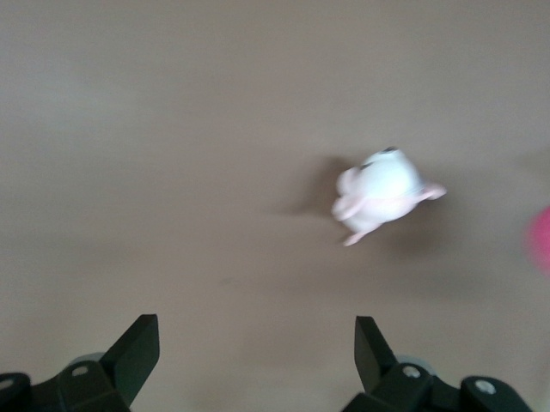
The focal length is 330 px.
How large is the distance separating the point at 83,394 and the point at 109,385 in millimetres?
15

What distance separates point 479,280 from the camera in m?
0.722

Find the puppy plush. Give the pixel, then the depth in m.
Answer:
(381, 190), 0.494 m

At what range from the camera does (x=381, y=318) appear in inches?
27.67

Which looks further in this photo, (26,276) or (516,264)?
(516,264)

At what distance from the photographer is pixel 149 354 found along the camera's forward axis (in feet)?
0.485

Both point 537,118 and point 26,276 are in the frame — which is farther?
point 537,118

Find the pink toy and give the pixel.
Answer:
[541, 239]

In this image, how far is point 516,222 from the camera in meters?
0.713

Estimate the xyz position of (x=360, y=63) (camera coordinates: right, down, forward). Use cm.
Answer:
(15.4, -27.2, 61.8)

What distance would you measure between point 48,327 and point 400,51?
0.840 metres

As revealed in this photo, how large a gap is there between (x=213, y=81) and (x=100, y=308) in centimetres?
47.0

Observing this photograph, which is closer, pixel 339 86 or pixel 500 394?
pixel 500 394

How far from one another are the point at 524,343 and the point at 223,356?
0.686m

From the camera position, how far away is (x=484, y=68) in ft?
2.136

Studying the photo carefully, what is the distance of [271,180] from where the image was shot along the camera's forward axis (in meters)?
0.629

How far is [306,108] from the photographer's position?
2.025ft

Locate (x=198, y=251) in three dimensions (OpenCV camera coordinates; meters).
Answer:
(-0.151, 0.080, 0.631)

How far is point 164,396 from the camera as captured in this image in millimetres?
665
